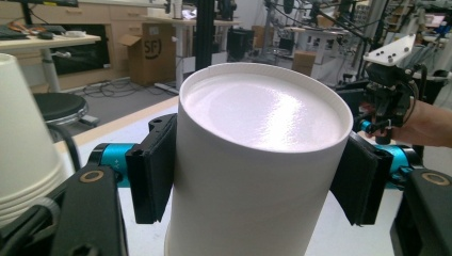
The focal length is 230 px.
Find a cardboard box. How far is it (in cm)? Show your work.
Location: (151, 47)
Opposite edges: (146, 23), (150, 83)
Apparent span = √((150 − 146)² + (83 − 23)²) = 60 px
Actual span ≈ 61.1 cm
Depth = focal length × actual span / apparent span = 230 × 61.1 / 60 = 234.2 cm
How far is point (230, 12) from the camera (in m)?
3.567
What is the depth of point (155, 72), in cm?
259.1
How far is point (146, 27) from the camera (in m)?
2.328
